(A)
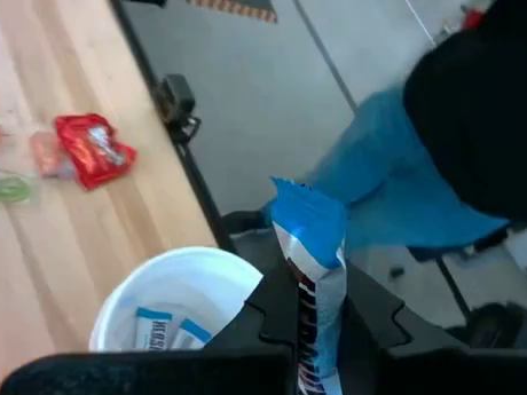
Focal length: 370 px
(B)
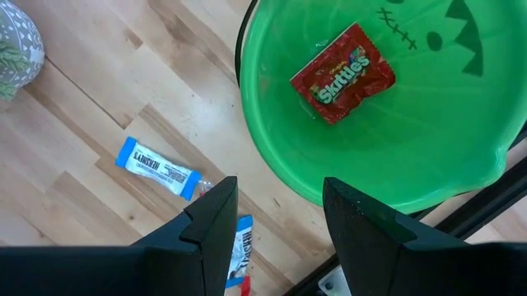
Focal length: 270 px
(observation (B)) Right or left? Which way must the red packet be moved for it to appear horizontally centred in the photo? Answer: Left.
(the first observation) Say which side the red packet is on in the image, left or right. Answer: Left.
